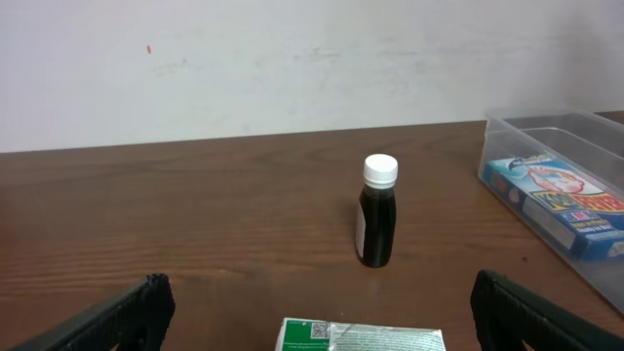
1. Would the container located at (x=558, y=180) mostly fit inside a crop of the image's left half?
no
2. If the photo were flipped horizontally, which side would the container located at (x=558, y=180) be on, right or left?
left
